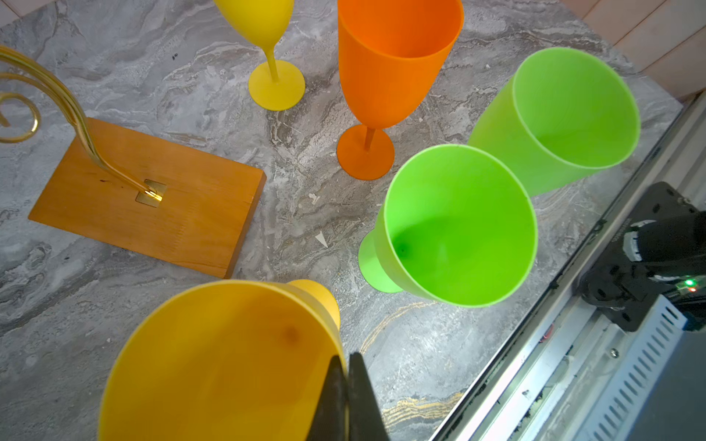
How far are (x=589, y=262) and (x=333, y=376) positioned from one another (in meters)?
0.38

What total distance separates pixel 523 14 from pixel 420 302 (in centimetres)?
45.8

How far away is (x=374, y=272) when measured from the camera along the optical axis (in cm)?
26.6

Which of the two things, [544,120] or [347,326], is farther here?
[347,326]

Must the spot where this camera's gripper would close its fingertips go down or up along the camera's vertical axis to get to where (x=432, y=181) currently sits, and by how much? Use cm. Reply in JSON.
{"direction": "up", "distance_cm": 7.8}

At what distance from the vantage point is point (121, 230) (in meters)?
0.26

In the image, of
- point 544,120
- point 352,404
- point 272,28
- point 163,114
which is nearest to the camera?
point 352,404

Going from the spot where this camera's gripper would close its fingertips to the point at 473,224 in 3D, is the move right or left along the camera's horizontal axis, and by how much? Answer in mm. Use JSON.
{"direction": "right", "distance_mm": 88}

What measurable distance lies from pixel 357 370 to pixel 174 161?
0.989 ft

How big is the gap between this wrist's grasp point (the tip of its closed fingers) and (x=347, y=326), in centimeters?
18.2

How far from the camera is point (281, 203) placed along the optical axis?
0.30 m

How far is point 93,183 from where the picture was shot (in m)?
0.27

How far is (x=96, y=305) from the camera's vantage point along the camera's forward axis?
256mm

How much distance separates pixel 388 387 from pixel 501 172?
226 millimetres

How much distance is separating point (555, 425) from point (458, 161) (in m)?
0.30

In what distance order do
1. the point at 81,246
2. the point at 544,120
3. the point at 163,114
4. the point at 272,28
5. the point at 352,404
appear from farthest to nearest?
the point at 163,114, the point at 81,246, the point at 272,28, the point at 544,120, the point at 352,404

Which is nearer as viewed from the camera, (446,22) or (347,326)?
(446,22)

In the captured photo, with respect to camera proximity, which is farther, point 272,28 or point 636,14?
point 636,14

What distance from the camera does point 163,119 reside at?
1.026ft

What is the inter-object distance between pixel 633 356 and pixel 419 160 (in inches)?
14.21

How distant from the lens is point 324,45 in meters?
0.35

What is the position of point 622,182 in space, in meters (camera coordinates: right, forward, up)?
(0.376, 0.337, 0.055)

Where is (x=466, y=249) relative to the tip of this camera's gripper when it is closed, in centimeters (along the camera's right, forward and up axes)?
(8.6, 8.4, 3.4)

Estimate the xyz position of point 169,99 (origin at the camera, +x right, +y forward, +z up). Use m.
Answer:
(-0.228, 0.319, 0.153)

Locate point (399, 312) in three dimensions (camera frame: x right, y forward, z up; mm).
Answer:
(59, 276, -91)

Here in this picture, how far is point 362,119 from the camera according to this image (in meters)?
0.22

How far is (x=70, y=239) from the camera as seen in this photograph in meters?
0.27
